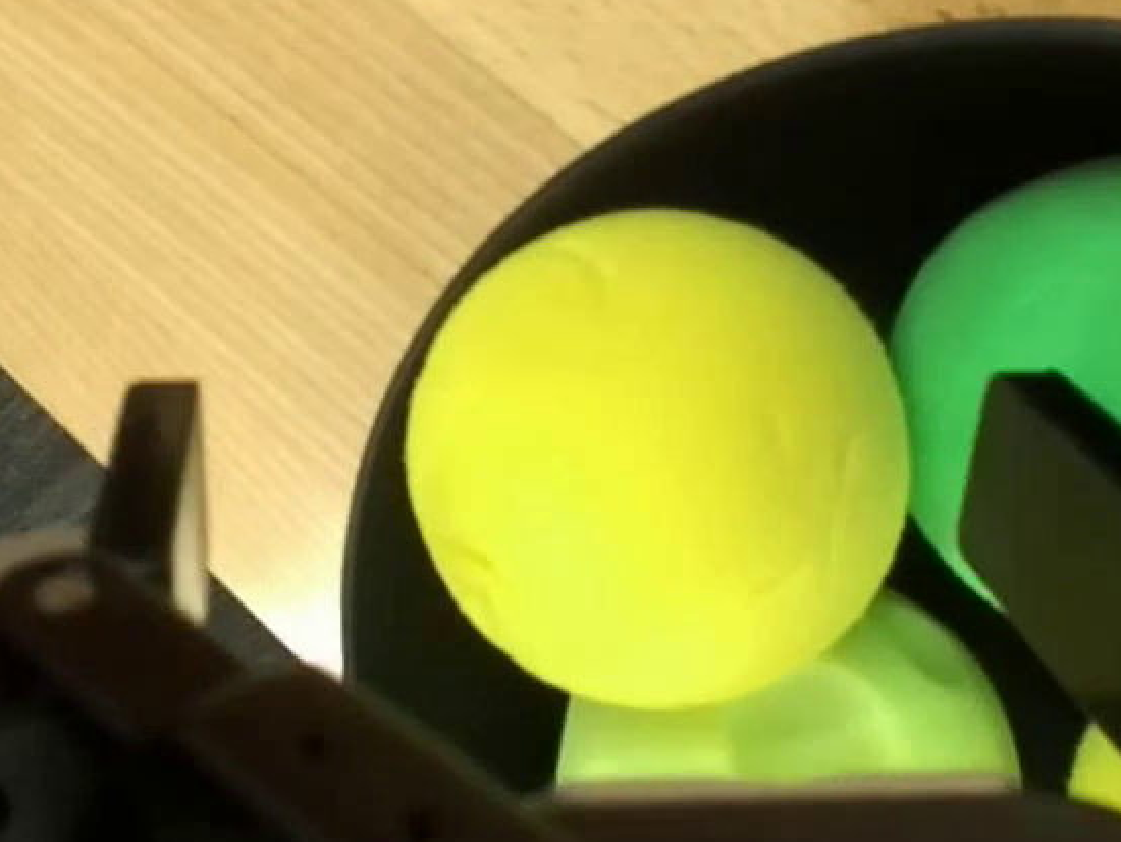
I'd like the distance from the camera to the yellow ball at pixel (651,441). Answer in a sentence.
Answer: Seen from the camera, the yellow ball at pixel (651,441) lies at a depth of 16.2 centimetres.
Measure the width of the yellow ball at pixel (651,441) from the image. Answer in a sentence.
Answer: Measured across, the yellow ball at pixel (651,441) comes to 5.7 centimetres.
